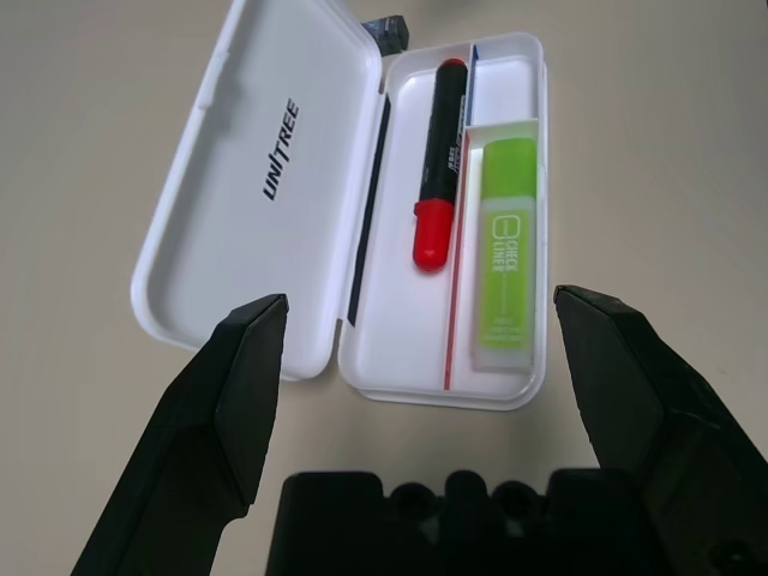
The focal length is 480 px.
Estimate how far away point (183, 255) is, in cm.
17.1
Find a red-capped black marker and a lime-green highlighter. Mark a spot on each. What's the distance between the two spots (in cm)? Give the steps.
Red-capped black marker: at (433, 210), depth ≈ 22.3 cm
Lime-green highlighter: at (505, 291), depth ≈ 20.1 cm
Offset across the image ≈ 4.7 cm
Depth offset = 22.3 − 20.1 = 2.2 cm
Distance = √(offset across the image² + depth offset²) = √(4.7² + 2.2²) = 5.2 cm
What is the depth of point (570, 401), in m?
0.186
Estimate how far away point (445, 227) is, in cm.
22.2
